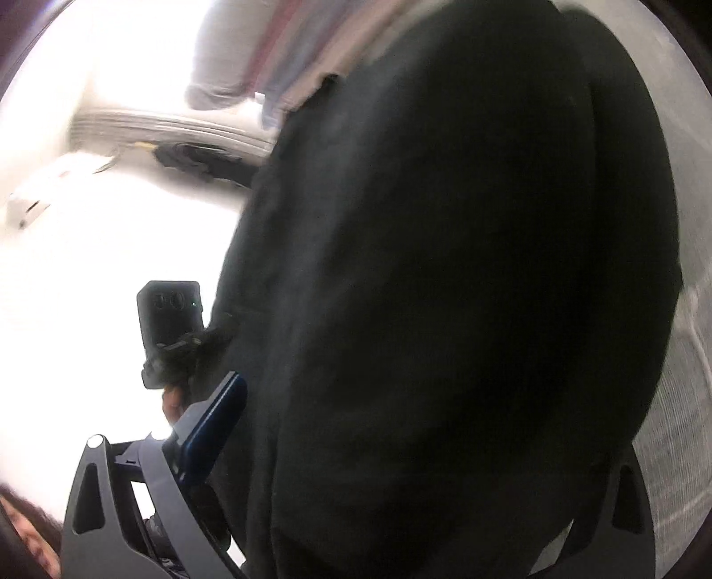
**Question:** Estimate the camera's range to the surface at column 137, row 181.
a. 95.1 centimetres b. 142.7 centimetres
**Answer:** b.

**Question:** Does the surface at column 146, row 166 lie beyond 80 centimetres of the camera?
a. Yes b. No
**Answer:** a.

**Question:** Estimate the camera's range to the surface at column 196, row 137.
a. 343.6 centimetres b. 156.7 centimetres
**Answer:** b.

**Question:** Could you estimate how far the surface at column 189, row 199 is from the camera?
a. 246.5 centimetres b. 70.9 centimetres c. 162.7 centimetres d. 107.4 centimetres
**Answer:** c.

